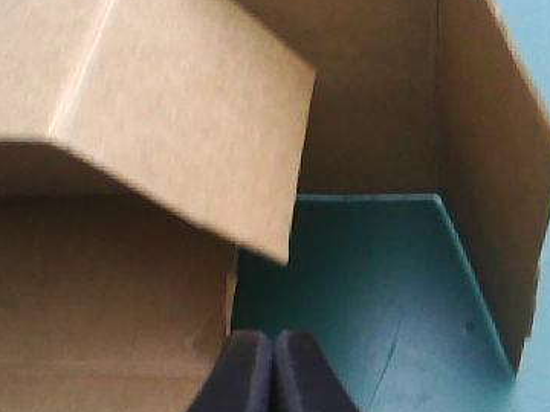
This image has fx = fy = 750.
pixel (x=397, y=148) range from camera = 0.352 m
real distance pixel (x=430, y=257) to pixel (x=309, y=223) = 0.066 m
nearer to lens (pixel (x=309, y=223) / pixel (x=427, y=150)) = Pixel (x=427, y=150)
